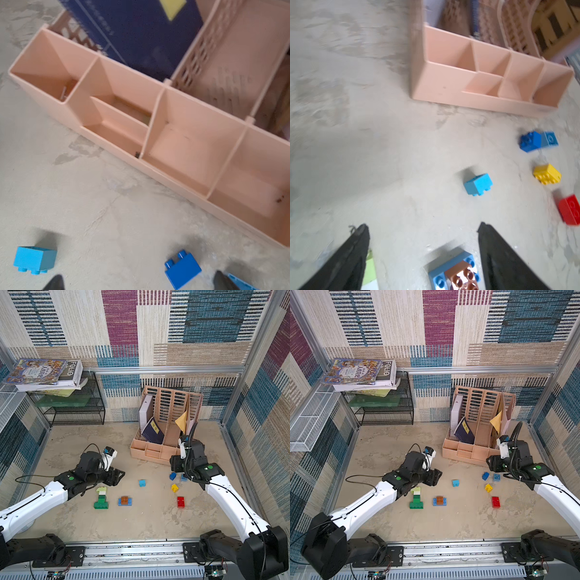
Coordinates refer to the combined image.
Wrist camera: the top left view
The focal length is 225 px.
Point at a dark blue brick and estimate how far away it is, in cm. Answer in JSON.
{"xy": [182, 270], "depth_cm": 22.0}
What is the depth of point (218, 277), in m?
0.10
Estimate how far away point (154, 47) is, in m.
0.26
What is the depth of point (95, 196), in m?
0.29
